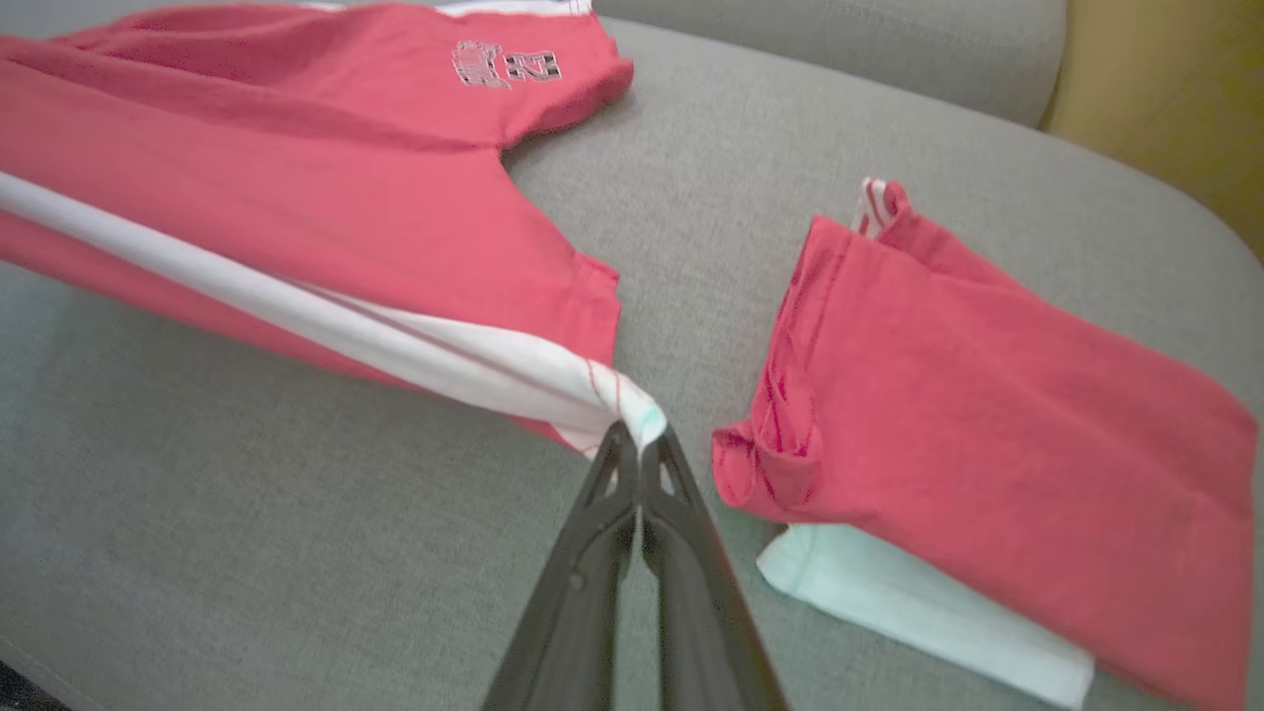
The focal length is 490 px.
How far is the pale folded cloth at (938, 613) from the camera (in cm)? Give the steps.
True span ≈ 13.7 cm
Edge pixels: (772, 539), (1090, 682)
Span in the image = √((1090 − 772)² + (682 − 539)²) = 349 px
Distance = focal length × true span ÷ span in the image = 490 × 13.7 ÷ 349 = 19.2 cm
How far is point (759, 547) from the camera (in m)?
0.20
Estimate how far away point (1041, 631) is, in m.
0.19
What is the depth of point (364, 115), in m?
0.25
